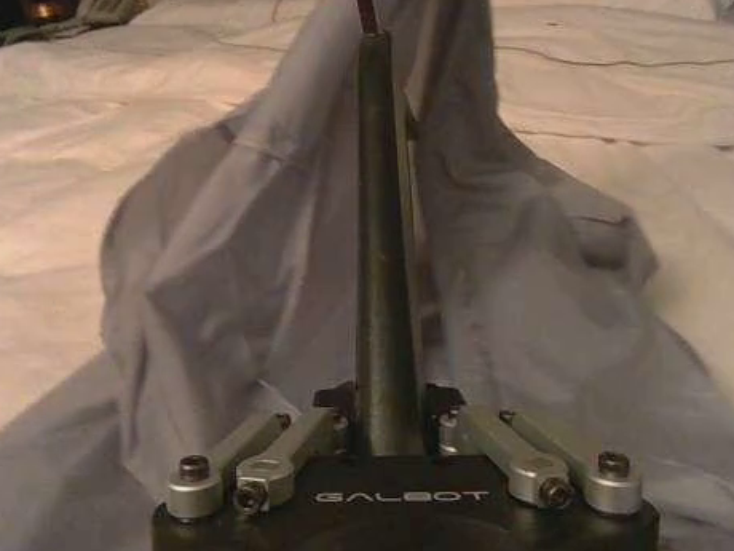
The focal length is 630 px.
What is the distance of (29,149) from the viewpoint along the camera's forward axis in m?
1.00

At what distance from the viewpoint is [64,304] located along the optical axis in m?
0.58

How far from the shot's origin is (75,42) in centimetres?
154.8

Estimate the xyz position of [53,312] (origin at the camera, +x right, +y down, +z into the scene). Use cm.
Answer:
(-28.6, 3.4, 56.4)

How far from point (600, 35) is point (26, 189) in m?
0.88

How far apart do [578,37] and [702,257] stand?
57.5 cm

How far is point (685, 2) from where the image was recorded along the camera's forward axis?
122.3 cm

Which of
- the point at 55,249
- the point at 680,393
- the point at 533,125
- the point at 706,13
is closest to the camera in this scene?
the point at 680,393

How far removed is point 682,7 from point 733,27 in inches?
11.81

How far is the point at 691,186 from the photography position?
651 millimetres

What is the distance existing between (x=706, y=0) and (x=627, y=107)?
2.038ft

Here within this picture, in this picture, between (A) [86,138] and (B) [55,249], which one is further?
(A) [86,138]

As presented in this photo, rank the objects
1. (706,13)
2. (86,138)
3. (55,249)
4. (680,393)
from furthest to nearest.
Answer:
1. (706,13)
2. (86,138)
3. (55,249)
4. (680,393)

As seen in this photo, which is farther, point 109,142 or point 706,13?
point 706,13

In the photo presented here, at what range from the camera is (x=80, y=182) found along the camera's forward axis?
82.2 cm

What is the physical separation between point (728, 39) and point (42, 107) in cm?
120.2

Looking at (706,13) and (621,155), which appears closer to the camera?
(621,155)

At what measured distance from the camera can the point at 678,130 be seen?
2.441 feet

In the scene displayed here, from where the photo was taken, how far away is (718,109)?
741 mm

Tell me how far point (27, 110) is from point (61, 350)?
0.89 metres

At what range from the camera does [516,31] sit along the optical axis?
1.05 m

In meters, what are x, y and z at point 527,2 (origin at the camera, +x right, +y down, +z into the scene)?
(0.339, -0.579, 1.320)

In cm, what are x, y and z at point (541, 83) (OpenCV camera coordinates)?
(24.8, -27.3, 89.1)
